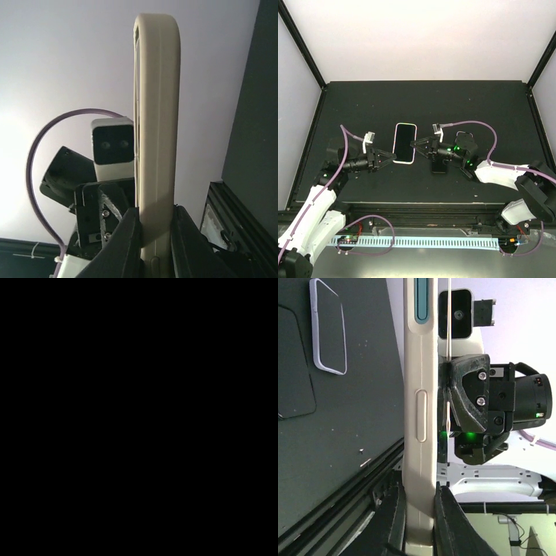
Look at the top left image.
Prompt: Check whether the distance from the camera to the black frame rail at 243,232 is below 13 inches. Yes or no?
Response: no

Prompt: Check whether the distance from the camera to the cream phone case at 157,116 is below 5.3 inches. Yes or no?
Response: yes

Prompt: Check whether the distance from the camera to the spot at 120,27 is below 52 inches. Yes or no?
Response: yes

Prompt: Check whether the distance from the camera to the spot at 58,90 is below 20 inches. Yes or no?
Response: no

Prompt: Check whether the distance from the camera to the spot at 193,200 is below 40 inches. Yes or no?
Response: yes

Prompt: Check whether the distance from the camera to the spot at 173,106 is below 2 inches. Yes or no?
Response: no

